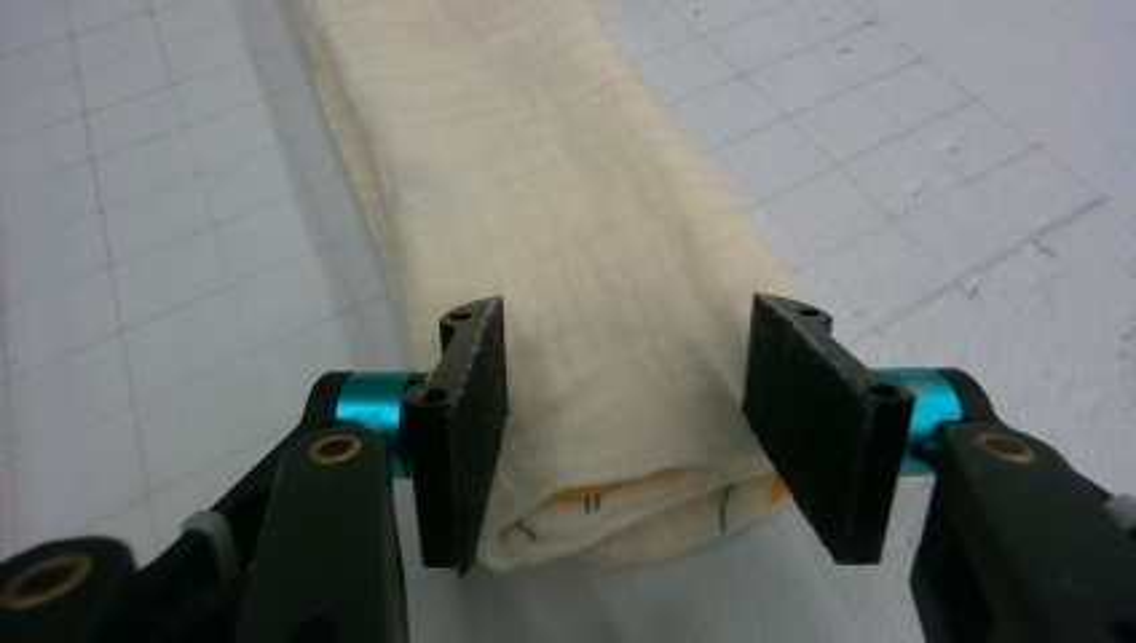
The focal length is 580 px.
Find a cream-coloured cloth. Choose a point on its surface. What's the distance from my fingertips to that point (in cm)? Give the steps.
Where the fingertips would meet: at (612, 365), depth ≈ 11.2 cm
Cream-coloured cloth: at (545, 199), depth ≈ 13.6 cm
Forward = object depth − fingertip depth = 13.6 − 11.2 = 2.4 cm
Right of the fingertips ≈ -1.4 cm
Down from the fingertips ≈ -3.7 cm
Total distance = √(forward² + right² + down²) = √(2.4² + (-1.4)² + (-3.7)²) = 4.6 cm
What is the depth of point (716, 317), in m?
0.110
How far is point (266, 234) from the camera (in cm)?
14.0
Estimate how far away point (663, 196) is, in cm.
13.0
